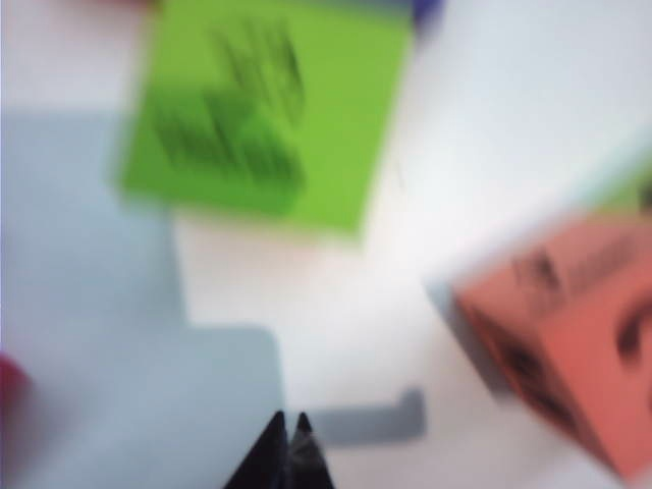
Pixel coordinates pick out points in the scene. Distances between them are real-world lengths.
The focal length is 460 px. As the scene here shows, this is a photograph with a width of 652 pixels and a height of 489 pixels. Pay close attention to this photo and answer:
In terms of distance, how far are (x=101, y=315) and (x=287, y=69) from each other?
9.3cm

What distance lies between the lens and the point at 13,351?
13.4 cm

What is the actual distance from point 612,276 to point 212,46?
0.345ft

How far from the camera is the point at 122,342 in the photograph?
0.456ft

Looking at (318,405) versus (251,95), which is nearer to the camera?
(251,95)

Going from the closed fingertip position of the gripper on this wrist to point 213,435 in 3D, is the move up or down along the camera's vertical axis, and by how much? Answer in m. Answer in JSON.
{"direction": "down", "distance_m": 0.022}

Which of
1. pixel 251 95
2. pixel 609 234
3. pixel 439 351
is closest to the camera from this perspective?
pixel 251 95

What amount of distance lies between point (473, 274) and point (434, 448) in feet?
0.199

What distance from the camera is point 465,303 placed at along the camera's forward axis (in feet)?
0.483

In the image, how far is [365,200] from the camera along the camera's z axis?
0.097m

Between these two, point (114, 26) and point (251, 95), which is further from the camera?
point (114, 26)

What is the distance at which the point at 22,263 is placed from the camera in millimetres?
133

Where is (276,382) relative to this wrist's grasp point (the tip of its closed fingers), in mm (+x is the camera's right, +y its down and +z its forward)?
(-9, 6, 52)

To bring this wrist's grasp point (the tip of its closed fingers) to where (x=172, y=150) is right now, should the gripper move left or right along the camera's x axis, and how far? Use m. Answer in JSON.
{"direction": "left", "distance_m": 0.023}

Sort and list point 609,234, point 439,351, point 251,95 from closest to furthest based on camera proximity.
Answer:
point 251,95 < point 609,234 < point 439,351

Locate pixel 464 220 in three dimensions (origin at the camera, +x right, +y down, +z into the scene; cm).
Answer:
(4.2, -0.8, 15.2)

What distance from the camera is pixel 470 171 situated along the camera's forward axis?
0.151 metres

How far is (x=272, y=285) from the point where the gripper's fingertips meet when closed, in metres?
0.056

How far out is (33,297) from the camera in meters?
0.134

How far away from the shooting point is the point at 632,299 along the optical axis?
4.20 inches

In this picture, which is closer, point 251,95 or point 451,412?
point 251,95

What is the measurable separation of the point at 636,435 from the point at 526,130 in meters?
0.094

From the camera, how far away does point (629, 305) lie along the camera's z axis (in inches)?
4.20

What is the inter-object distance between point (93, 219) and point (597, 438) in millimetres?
145

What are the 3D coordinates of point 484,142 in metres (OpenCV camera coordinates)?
(0.049, -0.034, 0.151)

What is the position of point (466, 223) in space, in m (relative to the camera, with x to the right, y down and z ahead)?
(0.043, -0.007, 0.152)

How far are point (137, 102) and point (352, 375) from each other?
0.103 meters
